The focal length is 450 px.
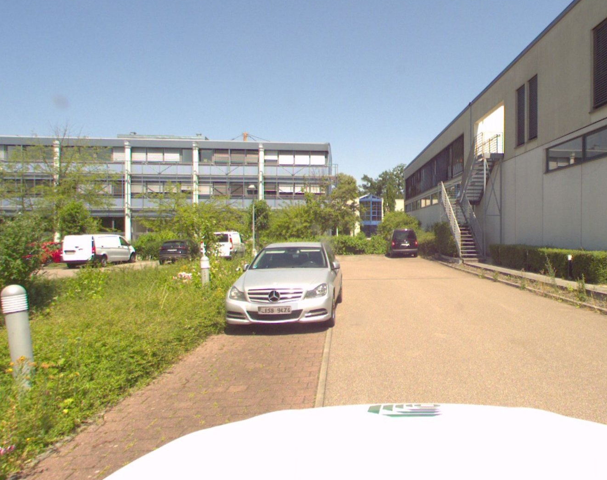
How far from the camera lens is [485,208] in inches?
917

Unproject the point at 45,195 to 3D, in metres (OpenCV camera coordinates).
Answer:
(-18.10, -3.26, 37.55)

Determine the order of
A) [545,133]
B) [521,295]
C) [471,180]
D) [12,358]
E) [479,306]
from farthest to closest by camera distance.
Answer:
[471,180] → [545,133] → [521,295] → [479,306] → [12,358]

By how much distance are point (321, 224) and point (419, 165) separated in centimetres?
1556

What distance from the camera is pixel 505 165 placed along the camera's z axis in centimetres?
2008

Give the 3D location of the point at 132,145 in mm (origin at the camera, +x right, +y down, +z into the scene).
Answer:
(-14827, -8521, 45180)

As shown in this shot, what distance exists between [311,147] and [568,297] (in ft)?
118

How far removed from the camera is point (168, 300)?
7.69 m

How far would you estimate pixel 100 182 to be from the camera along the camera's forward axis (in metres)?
39.7

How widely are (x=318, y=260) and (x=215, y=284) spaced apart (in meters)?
2.08

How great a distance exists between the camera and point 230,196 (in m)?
44.7

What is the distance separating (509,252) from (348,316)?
10.9m

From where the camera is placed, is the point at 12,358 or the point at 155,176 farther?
the point at 155,176

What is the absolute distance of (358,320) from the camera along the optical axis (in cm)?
817

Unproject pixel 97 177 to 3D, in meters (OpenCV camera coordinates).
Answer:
(-15.28, -4.82, 38.84)

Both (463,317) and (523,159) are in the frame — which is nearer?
(463,317)

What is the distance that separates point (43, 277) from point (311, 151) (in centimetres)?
3158

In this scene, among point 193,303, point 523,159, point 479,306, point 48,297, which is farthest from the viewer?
point 523,159

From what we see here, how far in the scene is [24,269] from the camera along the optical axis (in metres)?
14.5

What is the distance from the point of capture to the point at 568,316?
25.1 feet

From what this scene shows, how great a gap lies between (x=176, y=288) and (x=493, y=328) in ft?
20.9

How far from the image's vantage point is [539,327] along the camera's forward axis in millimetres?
6783

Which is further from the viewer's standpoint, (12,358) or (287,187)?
(287,187)
